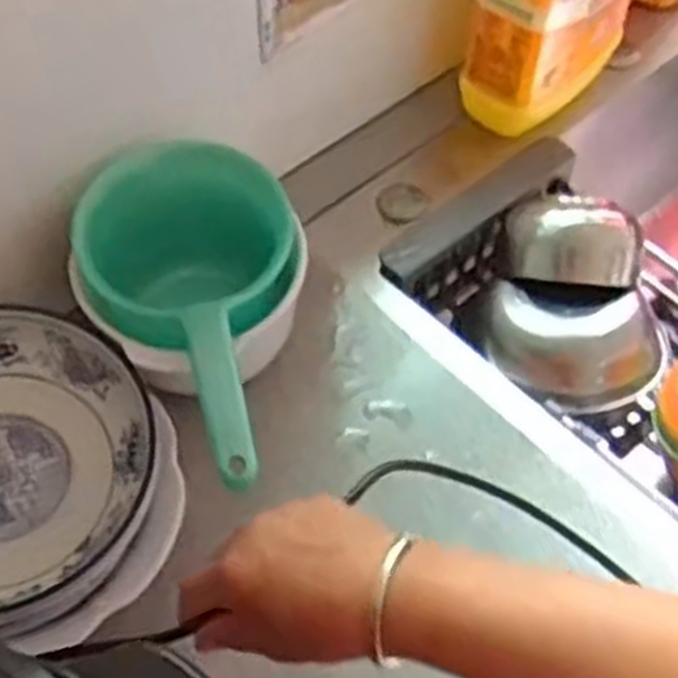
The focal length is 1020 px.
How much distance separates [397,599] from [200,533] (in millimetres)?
213

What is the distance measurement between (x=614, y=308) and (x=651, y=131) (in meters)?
0.283

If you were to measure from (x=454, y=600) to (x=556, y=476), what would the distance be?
252 millimetres

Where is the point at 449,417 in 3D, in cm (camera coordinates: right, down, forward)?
(7.3, 5.5, 68.3)

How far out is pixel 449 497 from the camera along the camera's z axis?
0.648 metres

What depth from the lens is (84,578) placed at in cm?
55.5

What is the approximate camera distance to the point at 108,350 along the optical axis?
61.7 centimetres

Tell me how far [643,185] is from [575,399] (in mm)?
350

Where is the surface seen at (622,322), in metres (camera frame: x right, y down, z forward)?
(0.200, -0.009, 0.735)

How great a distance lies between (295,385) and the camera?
0.687 m

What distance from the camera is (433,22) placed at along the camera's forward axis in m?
0.845

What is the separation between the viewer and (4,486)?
0.596m

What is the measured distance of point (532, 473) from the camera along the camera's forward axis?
25.75 inches

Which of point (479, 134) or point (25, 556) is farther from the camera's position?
point (479, 134)

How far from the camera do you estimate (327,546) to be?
1.460ft

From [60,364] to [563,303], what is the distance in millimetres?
364

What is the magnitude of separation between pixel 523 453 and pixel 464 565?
0.815ft

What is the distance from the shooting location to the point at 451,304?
2.693 feet

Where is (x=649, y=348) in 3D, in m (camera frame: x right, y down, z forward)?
(0.228, 0.010, 0.765)
